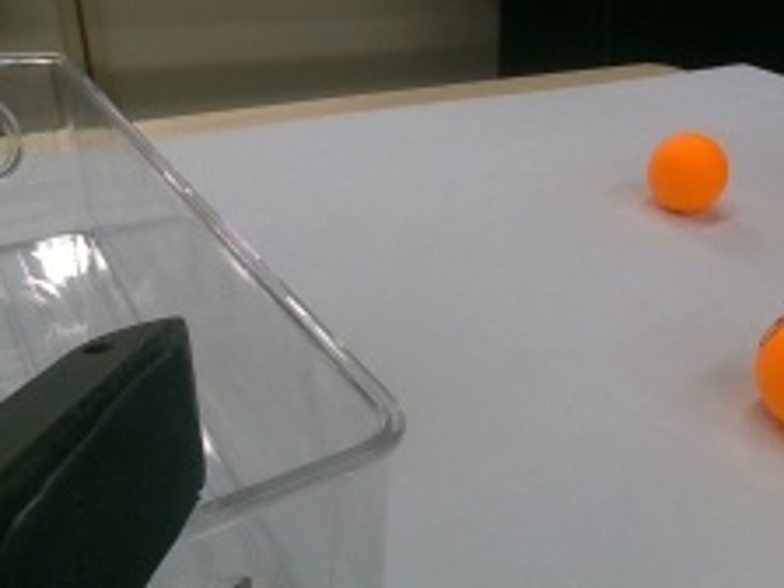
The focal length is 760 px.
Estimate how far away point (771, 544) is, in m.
0.200
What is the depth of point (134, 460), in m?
0.076
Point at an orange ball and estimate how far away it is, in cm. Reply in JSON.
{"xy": [687, 162], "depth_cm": 37.0}
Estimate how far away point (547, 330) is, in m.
0.280
